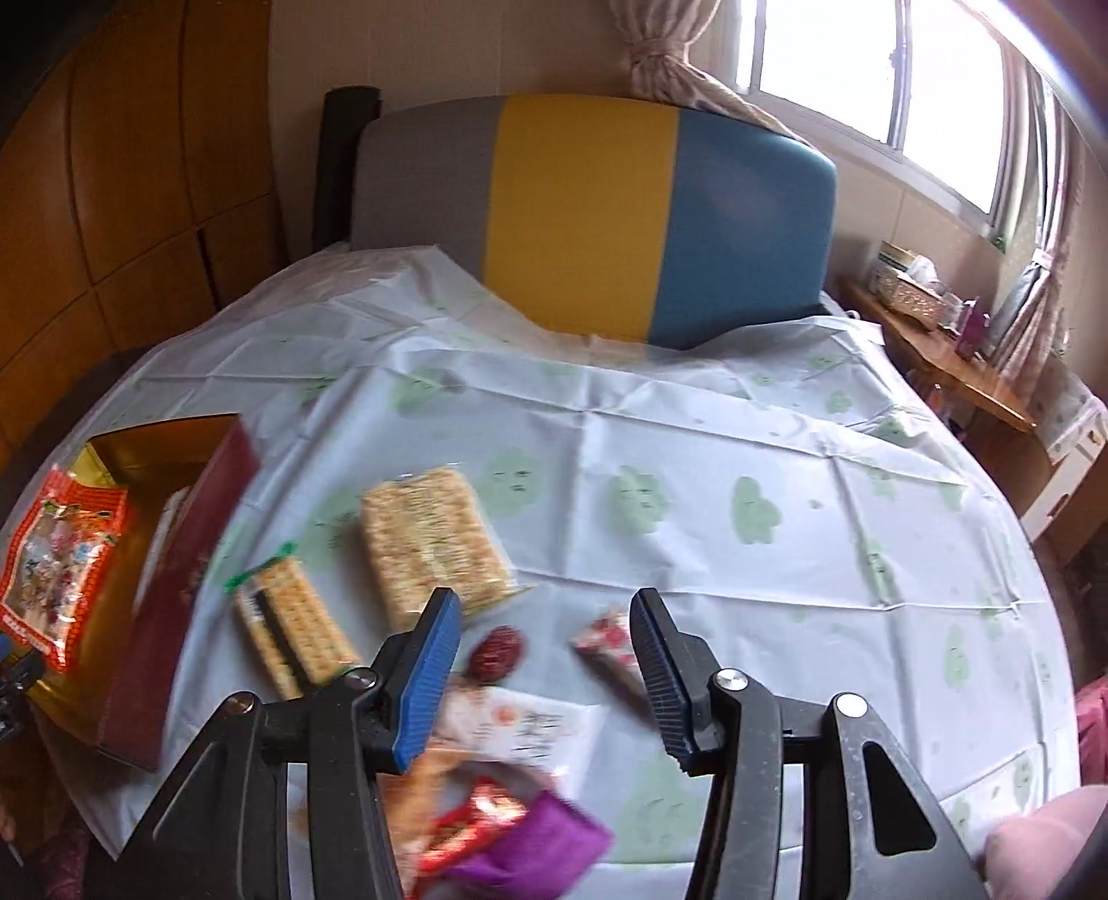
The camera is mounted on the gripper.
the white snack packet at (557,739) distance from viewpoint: 172 millimeters
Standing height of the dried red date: 19 millimeters
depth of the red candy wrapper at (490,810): 147 millimeters
